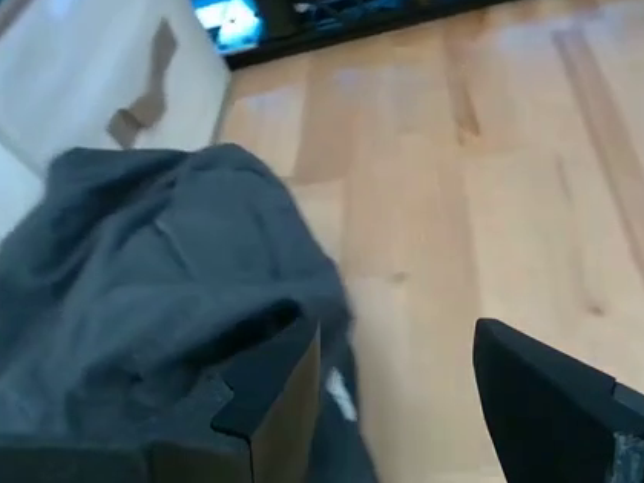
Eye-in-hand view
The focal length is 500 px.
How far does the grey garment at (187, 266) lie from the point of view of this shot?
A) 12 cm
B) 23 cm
B
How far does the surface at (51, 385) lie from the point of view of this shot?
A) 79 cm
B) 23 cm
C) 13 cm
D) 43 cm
B
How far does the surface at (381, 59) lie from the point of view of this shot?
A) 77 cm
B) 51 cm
B
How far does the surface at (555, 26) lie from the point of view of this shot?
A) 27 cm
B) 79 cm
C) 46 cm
C
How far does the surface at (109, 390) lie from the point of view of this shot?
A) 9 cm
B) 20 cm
B
